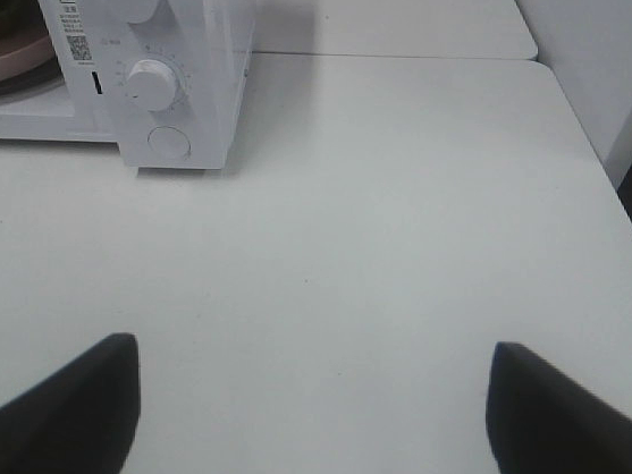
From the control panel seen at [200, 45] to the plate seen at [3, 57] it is 21.8 cm.
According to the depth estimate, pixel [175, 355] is 40.1 cm from the camera.
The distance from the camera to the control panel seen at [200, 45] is 43.3 cm.
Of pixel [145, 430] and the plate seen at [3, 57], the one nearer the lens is pixel [145, 430].
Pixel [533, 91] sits 64.9 cm from the camera.
